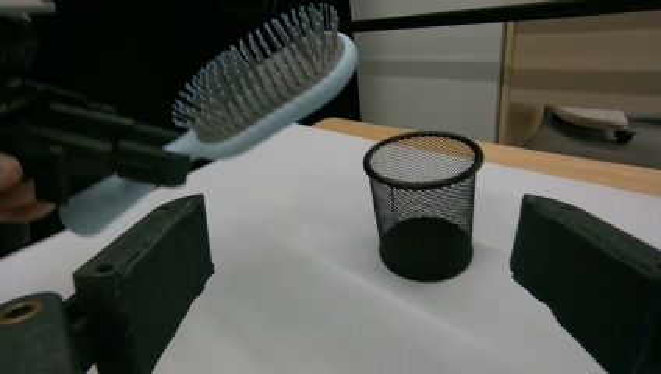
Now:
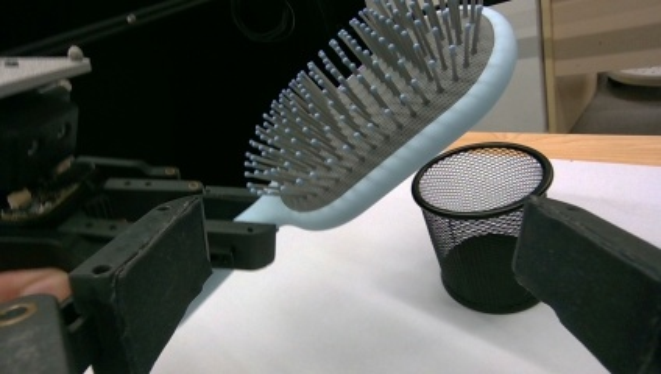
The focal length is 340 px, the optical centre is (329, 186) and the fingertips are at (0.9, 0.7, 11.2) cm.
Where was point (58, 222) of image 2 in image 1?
[14, 121]
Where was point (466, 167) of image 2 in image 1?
[414, 149]
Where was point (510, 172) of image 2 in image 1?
[450, 156]
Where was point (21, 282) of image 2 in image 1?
out of view
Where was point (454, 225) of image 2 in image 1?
[395, 194]
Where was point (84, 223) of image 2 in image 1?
[34, 127]
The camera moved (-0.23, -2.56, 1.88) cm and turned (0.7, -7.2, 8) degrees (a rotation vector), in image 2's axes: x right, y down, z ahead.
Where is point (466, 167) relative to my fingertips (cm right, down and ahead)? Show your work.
Same point in image 1: (414, 149)
Lens distortion: small
Corrected for the turn = (414, 149) rotated by (-0.7, 7.2, -8) degrees = (455, 137)
Disparity in y = 137 − 167 = -30 px
Pixels from centre = 137 − 186 = -49 px
Depth = (focal length × move down − pixels from centre × move ahead) ÷ disparity = (340 × (-2.56) − (-49) × 1.88) ÷ (-30) = (-870.4 − (-92.12)) ÷ (-30) = -778.28 ÷ (-30) = 25.9 cm
Right of the camera = (x − centre x) × depth ÷ focal length = (466 − 329) × 25.9 ÷ 340 = 10.4 cm
Down from the camera = (y − centre y) × depth ÷ focal length = (167 − 186) × 25.9 ÷ 340 = -1.4 cm
Offset = (right, down, depth) − fingertips = (10.4, -1.4, 25.9) − (0.9, 0.7, 11.2) = (9.5, -2.1, 14.7) cm
Between the fingers? no
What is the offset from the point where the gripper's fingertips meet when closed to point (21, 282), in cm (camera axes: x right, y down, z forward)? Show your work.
Same point in image 1: out of view, so can't triangulate
Depth ≈ 13.1 cm
Right of the camera = (x − centre x) × depth ÷ focal length = (21 − 329) × 13.1 ÷ 340 = -11.9 cm
Down from the camera = (y − centre y) × depth ÷ focal length = (282 − 186) × 13.1 ÷ 340 = 3.7 cm
Offset = (right, down, depth) − fingertips = (-11.9, 3.7, 13.1) − (0.9, 0.7, 11.2) = (-12.8, 3.0, 1.9) cm
Between the fingers? no
